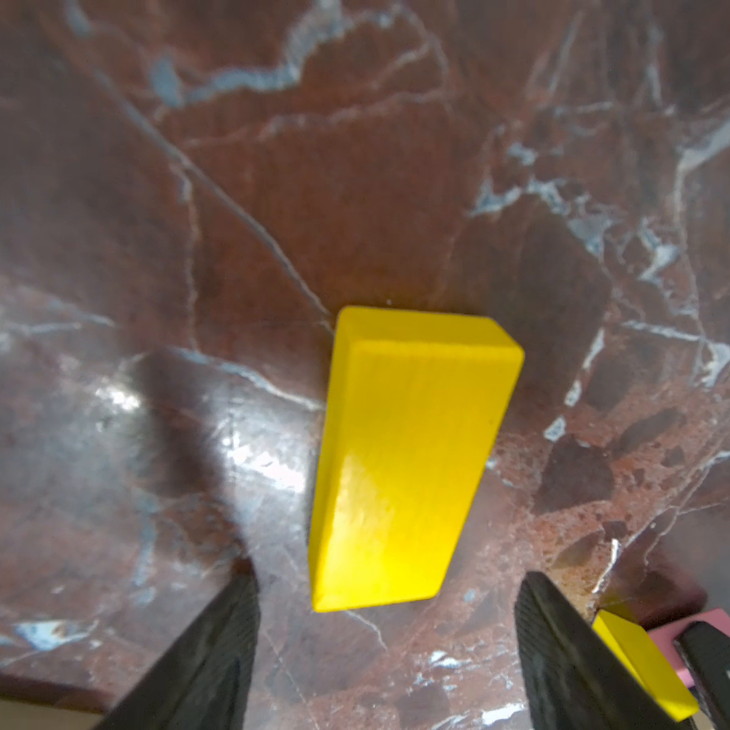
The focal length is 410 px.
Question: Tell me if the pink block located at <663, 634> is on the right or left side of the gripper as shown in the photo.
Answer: right

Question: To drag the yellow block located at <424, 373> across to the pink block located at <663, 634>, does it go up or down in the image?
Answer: down

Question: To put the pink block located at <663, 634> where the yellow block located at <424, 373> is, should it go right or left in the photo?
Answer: left

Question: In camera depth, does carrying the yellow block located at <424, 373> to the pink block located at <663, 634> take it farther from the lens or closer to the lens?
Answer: farther

